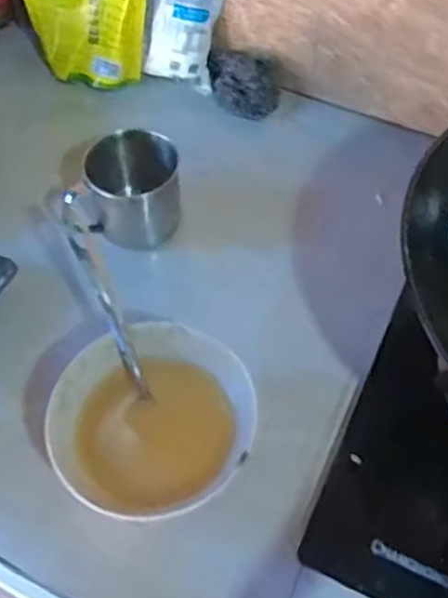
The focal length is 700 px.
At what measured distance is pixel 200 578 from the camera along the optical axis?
55.0cm

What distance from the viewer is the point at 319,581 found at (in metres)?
0.54

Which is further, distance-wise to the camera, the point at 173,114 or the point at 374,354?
the point at 173,114

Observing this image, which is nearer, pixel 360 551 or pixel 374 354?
pixel 360 551

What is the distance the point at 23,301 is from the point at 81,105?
13.02 inches

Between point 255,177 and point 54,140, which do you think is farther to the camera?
point 54,140

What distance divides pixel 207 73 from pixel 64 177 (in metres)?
0.22

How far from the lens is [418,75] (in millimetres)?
742

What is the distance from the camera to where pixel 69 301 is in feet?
2.19

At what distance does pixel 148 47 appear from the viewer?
81.1cm

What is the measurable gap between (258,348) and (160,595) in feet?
0.70

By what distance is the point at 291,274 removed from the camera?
27.47 inches

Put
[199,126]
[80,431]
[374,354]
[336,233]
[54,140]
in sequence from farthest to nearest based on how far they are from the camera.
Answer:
[54,140] → [199,126] → [336,233] → [374,354] → [80,431]

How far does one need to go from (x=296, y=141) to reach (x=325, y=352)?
10.65 inches

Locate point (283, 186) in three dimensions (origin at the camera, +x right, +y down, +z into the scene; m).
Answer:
(0.065, -0.122, 0.753)

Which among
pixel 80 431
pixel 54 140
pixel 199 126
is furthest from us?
pixel 54 140

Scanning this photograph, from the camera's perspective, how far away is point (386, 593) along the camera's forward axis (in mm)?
538

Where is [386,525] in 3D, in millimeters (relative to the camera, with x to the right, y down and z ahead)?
(126, 173, 562)

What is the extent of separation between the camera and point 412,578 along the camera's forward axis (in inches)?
21.29

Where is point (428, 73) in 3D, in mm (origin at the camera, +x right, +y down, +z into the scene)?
(223, -245, 737)

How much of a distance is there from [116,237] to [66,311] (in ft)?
0.30

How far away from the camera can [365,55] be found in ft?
2.48

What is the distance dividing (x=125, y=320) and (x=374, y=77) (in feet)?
1.37
